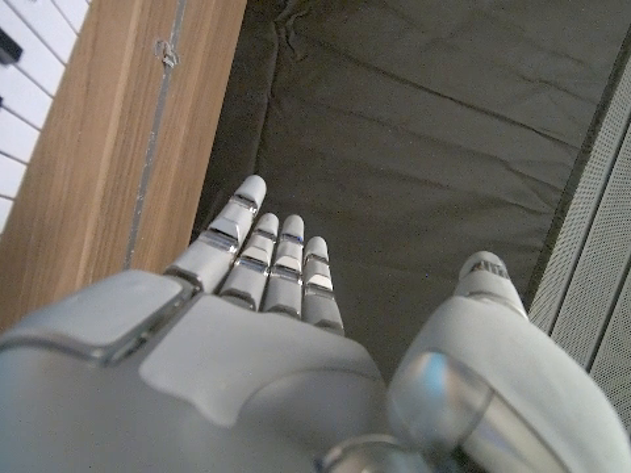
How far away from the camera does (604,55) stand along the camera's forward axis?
0.688 meters

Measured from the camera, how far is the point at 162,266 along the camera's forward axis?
473 mm

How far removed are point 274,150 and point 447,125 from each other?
39.3cm

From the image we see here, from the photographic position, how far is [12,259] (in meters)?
0.189

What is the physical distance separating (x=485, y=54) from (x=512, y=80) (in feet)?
0.280

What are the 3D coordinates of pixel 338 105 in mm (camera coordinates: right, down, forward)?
(49, -253, 621)

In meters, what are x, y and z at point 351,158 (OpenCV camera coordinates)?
(0.080, -0.157, 0.643)

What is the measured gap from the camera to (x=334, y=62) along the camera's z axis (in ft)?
1.991

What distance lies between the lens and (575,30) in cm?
67.2

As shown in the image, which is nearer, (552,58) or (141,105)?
(141,105)

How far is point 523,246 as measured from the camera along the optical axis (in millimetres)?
743

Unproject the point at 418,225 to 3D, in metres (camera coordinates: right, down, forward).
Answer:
(0.246, -0.024, 0.690)

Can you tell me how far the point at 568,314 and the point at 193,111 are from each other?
65.03 inches

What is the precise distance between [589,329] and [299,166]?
1.413 meters

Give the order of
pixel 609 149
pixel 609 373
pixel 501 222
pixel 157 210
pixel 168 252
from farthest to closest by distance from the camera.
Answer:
1. pixel 609 149
2. pixel 609 373
3. pixel 501 222
4. pixel 168 252
5. pixel 157 210

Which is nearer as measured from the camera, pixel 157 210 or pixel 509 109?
pixel 157 210

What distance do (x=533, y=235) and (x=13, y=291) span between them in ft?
3.067

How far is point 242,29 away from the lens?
57.2 centimetres

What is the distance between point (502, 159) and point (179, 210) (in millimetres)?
714

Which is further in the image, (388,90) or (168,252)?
(388,90)

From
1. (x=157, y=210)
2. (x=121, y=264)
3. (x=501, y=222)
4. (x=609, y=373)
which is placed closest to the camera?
(x=121, y=264)

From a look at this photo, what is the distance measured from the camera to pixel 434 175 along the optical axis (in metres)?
0.675

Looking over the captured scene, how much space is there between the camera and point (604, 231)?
1.248 meters
